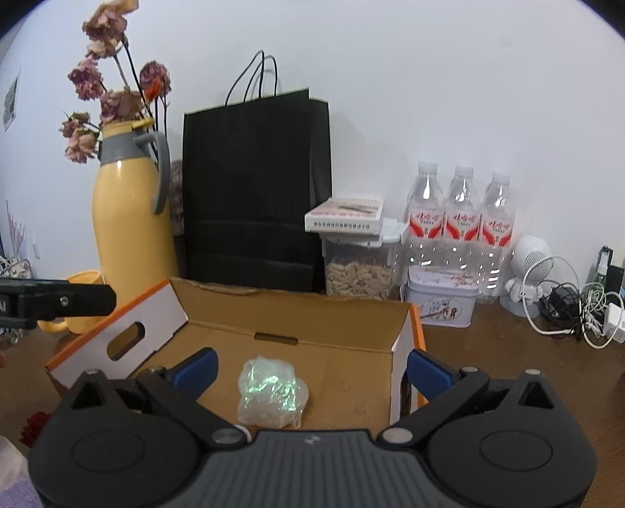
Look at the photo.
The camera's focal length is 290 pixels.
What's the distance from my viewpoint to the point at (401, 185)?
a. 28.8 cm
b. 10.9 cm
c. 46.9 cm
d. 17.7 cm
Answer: c.
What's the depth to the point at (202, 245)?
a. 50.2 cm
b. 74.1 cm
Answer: a.
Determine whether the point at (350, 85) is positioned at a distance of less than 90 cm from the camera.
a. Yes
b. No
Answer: a.
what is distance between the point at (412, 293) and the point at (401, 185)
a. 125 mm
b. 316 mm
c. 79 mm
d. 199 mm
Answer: d.
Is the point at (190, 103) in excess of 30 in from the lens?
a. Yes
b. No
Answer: b.
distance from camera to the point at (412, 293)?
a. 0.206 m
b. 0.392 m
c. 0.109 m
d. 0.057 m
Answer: b.
